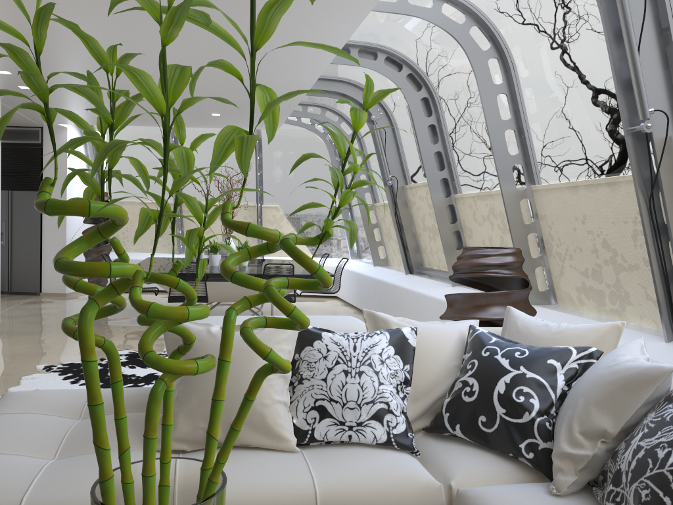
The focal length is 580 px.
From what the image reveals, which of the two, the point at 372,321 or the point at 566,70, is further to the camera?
the point at 566,70

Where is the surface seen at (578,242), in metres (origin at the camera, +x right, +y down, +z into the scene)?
(1.84, -0.07, 4.43)

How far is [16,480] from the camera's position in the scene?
6.27 ft

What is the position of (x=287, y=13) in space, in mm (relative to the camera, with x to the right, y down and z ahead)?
(-360, -1758, 4288)

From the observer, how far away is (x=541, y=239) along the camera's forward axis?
494 cm

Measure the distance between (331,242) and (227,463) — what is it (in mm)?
9350

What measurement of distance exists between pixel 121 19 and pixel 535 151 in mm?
3451

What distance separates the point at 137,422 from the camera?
2461 millimetres

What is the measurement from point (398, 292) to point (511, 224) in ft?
9.02

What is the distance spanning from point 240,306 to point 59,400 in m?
2.19

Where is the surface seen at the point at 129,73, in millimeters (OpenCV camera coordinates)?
(-227, -196, 641)

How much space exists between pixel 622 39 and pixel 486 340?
200cm

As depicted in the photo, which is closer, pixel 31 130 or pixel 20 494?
pixel 20 494

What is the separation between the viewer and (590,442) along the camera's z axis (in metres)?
1.91

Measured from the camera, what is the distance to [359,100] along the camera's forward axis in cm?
759

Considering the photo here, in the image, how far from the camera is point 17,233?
10.0 meters

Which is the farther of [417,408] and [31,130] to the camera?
[31,130]

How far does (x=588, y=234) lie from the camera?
14.1ft

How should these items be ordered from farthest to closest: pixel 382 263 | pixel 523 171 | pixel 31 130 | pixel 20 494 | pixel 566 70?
1. pixel 31 130
2. pixel 382 263
3. pixel 523 171
4. pixel 566 70
5. pixel 20 494

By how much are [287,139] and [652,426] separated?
9.54 metres

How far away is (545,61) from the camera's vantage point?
4328mm

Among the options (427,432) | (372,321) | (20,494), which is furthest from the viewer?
(372,321)

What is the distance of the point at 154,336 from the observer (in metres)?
0.78
